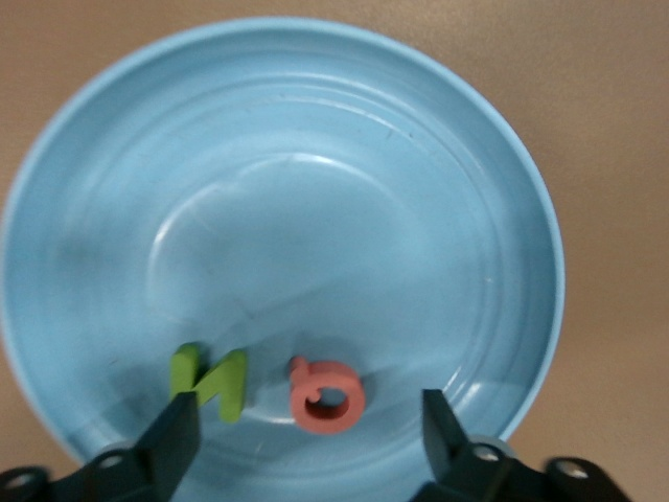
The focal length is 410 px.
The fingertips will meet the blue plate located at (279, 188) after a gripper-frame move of 1.0 cm to the left, 8.4 cm up and 0.4 cm back.
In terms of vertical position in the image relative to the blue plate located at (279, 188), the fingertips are further down.
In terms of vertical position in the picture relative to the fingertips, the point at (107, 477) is further down.
